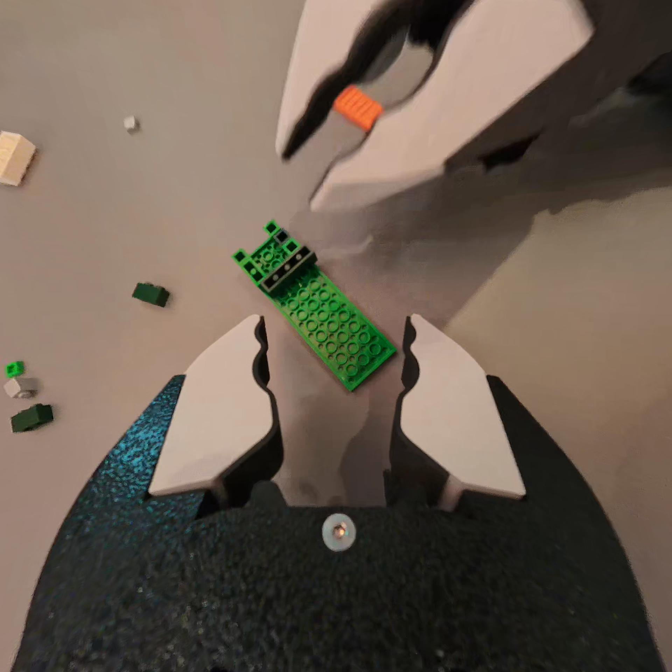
Depth-wise, the point at (222, 293) exceeds the point at (582, 397) by 3.2 cm.
The depth of the point at (283, 67) is 19.2 cm.
The estimated depth of the point at (636, 549) from the camera is 12.1 cm.
